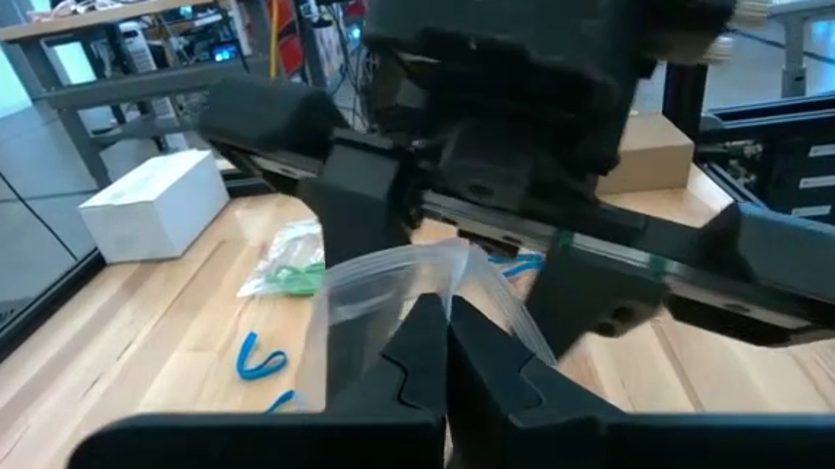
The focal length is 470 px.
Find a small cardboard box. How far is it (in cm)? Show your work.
Pixel: (151, 212)
Opposite edges: (100, 250), (218, 171)
Apparent size = sqrt((218 - 100)**2 + (250 - 171)**2) = 142 px
Physical size ~ 17.6 cm
Distance from the camera = focal length * physical size / apparent size = 470 * 17.6 / 142 = 58.3 cm
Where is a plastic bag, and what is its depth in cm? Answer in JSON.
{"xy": [289, 269], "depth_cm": 49.7}
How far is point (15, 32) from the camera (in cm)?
207.8
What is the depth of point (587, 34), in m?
0.09
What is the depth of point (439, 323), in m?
0.09
